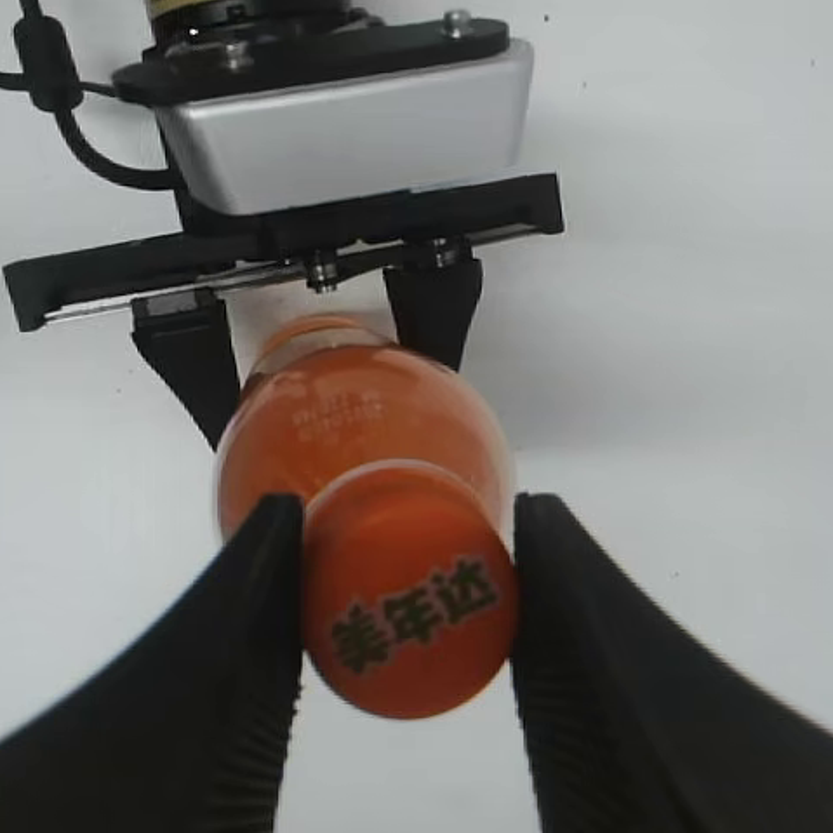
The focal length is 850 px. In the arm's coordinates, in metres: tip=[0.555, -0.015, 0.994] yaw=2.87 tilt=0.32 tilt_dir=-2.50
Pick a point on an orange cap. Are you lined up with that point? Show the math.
Orange cap: pixel (406, 606)
Going straight down, the gripper lands at: (412, 563)
Offset right in the picture ≈ -0.004 m
Offset up in the picture ≈ 0.000 m
Picture right, in the arm's axes = (cos(yaw), sin(yaw)) = (cos(2.87), sin(2.87)) = (-0.963, 0.268)
Picture up, in the arm's axes = (-sin(yaw), cos(yaw)) = (-0.268, -0.963)
Move = offset right × picture right + offset up × picture up = -0.004 × (-0.963, 0.268) + 0.000 × (-0.268, -0.963) = (0.004, -0.001) m
Target = tip + move = (0.555, -0.015) + (0.004, -0.001) = (0.559, -0.016) m
Length of the move = √(0.004² + (-0.001)²) = 0.004 m
Lined up (within 0.02 m)? 0.004 < 0.02, so yes
